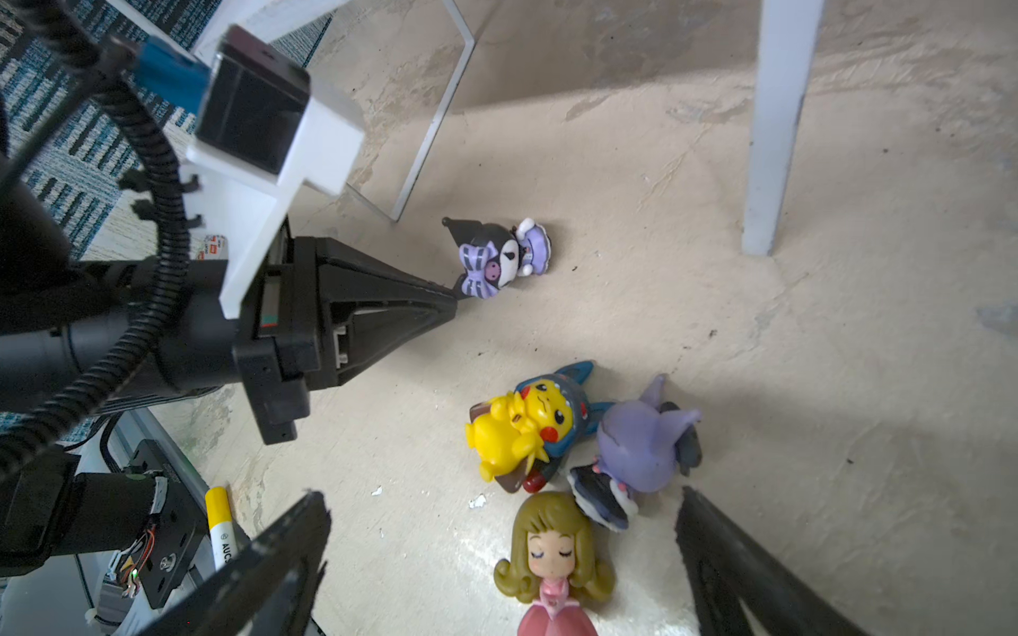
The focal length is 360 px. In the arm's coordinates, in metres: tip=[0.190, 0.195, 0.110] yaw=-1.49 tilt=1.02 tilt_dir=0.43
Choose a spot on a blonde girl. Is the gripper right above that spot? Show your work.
Blonde girl: at (550, 555)
Going straight down, the gripper lands at: (582, 511)
Offset right in the picture ≈ -0.014 m
Offset up in the picture ≈ -0.015 m
Picture right, in the arm's axes = (cos(yaw), sin(yaw)) = (cos(-1.49), sin(-1.49)) = (0.081, -0.997)
Picture up, in the arm's axes = (-sin(yaw), cos(yaw)) = (0.997, 0.081)
Move = offset right × picture right + offset up × picture up = -0.014 × (0.081, -0.997) + (-0.015) × (0.997, 0.081) = (-0.016, 0.013) m
Goal = tip + move = (0.190, 0.195) + (-0.016, 0.013) = (0.174, 0.208) m
Distance to move = √((-0.016)² + 0.013²) = 0.021 m
Lined up (within 0.02 m)? 0.021 ≥ 0.02, so no
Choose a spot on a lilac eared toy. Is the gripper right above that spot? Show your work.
Lilac eared toy: at (639, 445)
Going straight down, the gripper lands at: (582, 511)
Offset right in the picture ≈ 0.029 m
Offset up in the picture ≈ 0.022 m
Picture right, in the arm's axes = (cos(yaw), sin(yaw)) = (cos(-1.49), sin(-1.49)) = (0.081, -0.997)
Picture up, in the arm's axes = (-sin(yaw), cos(yaw)) = (0.997, 0.081)
Move = offset right × picture right + offset up × picture up = 0.029 × (0.081, -0.997) + 0.022 × (0.997, 0.081) = (0.024, -0.027) m
Goal = tip + move = (0.190, 0.195) + (0.024, -0.027) = (0.214, 0.168) m
Distance to move = √(0.024² + (-0.027)²) = 0.036 m
Lined up (within 0.02 m)? 0.036 ≥ 0.02, so no
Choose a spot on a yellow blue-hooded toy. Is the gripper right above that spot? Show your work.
Yellow blue-hooded toy: at (524, 430)
Going straight down, the gripper lands at: (582, 511)
Offset right in the picture ≈ -0.020 m
Offset up in the picture ≈ 0.031 m
Picture right, in the arm's axes = (cos(yaw), sin(yaw)) = (cos(-1.49), sin(-1.49)) = (0.081, -0.997)
Picture up, in the arm's axes = (-sin(yaw), cos(yaw)) = (0.997, 0.081)
Move = offset right × picture right + offset up × picture up = -0.020 × (0.081, -0.997) + 0.031 × (0.997, 0.081) = (0.029, 0.022) m
Goal = tip + move = (0.190, 0.195) + (0.029, 0.022) = (0.219, 0.217) m
Distance to move = √(0.029² + 0.022²) = 0.036 m
Lined up (within 0.02 m)? 0.036 ≥ 0.02, so no
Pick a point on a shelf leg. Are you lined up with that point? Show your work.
Shelf leg: at (772, 126)
Going straight down, the gripper lands at: (582, 511)
Offset right in the picture ≈ 0.089 m
Offset up in the picture ≈ 0.100 m
Picture right, in the arm's axes = (cos(yaw), sin(yaw)) = (cos(-1.49), sin(-1.49)) = (0.081, -0.997)
Picture up, in the arm's axes = (-sin(yaw), cos(yaw)) = (0.997, 0.081)
Move = offset right × picture right + offset up × picture up = 0.089 × (0.081, -0.997) + 0.100 × (0.997, 0.081) = (0.107, -0.081) m
Goal = tip + move = (0.190, 0.195) + (0.107, -0.081) = (0.297, 0.114) m
Distance to move = √(0.107² + (-0.081)²) = 0.134 m
Lined up (within 0.02 m)? 0.134 ≥ 0.02, so no
